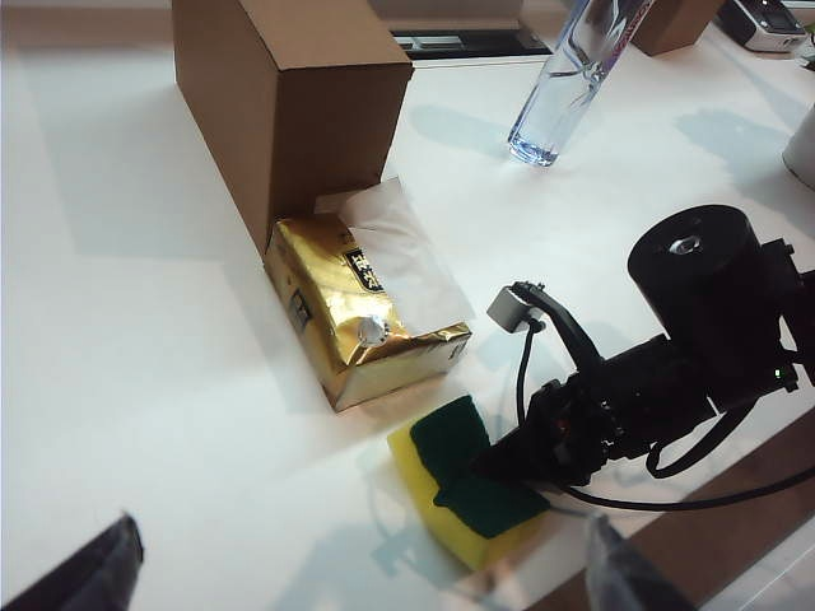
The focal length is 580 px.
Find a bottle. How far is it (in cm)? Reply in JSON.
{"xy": [601, 26], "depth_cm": 53.5}
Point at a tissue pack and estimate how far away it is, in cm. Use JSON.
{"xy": [363, 353], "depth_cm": 37.1}
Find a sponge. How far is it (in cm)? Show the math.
Location: (479, 516)
Endpoints: (418, 420), (512, 549)
Apparent span = sqrt((512 - 418)^2 + (549 - 420)^2) = 160 px
Actual span: about 10.4 cm
Depth = focal length * actual span / apparent span = 580 * 10.4 / 160 = 37.7 cm
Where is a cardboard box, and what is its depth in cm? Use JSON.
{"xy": [675, 24], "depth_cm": 91.3}
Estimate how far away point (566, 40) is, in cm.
56.8
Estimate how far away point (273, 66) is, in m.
0.336
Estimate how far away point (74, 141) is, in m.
0.479
